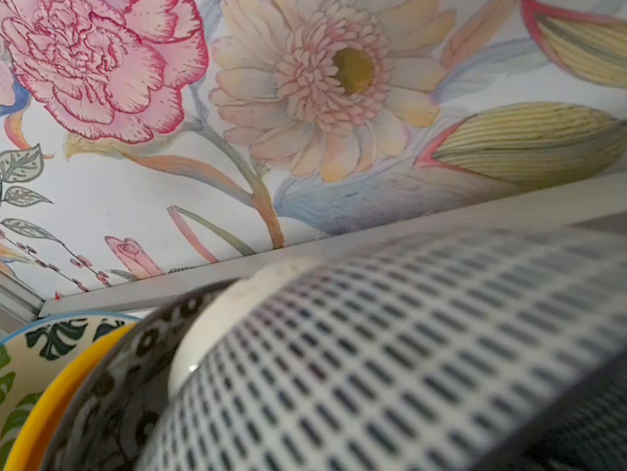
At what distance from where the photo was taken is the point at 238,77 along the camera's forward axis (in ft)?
0.891

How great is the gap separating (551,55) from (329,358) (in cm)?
19.8

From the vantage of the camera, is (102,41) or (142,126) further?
(142,126)

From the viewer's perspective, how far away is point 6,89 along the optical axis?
0.322 metres

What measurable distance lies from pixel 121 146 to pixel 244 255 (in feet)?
0.386

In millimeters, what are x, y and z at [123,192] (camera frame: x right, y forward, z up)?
(-139, 383, 30)

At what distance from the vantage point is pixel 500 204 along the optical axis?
286mm

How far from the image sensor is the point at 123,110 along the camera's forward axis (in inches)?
12.24

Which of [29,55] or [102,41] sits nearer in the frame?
[102,41]

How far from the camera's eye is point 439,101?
0.258m

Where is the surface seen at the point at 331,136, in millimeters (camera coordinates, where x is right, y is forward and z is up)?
(6, 287, 47)

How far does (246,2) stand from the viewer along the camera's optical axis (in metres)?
0.237

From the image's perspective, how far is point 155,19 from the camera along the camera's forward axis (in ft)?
0.829

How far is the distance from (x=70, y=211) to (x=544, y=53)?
13.76 inches

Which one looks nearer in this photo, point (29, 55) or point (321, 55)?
point (321, 55)

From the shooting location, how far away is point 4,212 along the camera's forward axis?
1.545 ft

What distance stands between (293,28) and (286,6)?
0.010 m

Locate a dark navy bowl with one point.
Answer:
[381,455]
